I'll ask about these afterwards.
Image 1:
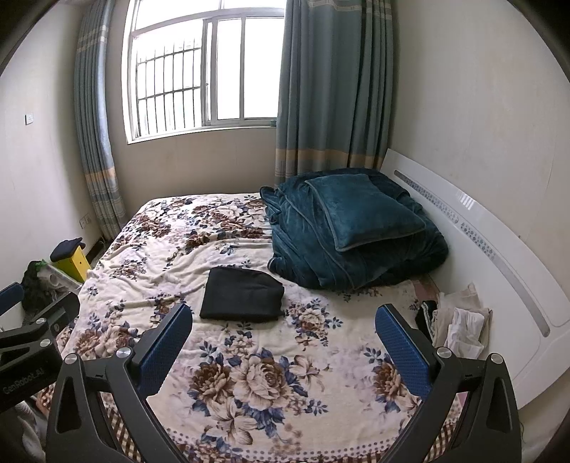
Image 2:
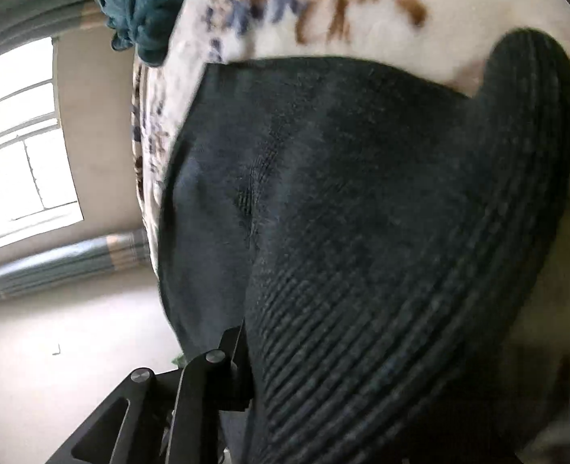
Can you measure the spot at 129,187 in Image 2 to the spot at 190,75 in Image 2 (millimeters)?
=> 1821
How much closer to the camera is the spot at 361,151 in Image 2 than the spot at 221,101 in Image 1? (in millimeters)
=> 1401
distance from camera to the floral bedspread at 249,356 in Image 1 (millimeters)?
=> 640
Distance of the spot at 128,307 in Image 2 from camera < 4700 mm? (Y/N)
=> Y
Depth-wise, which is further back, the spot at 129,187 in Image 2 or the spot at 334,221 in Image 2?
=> spot at 129,187 in Image 2
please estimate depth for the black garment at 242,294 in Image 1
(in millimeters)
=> 815
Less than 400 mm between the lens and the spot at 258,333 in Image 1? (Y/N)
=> N
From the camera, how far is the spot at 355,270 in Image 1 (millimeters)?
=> 795
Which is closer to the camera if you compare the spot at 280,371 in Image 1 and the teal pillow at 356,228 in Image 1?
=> spot at 280,371 in Image 1
